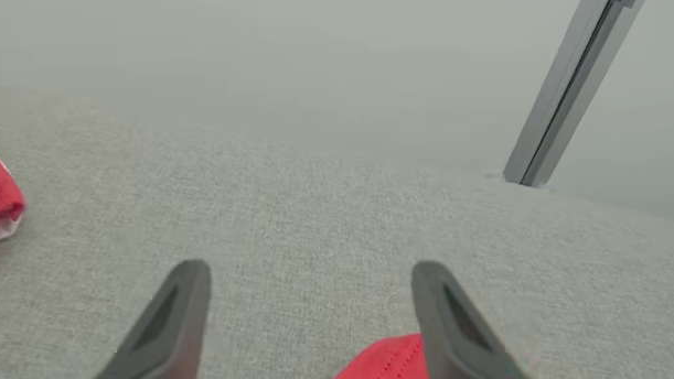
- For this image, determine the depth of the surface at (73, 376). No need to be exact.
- 175mm
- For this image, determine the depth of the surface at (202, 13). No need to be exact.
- 634mm
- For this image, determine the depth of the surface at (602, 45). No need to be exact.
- 638mm
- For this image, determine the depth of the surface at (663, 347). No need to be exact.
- 254mm
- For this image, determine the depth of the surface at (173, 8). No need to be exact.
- 633mm
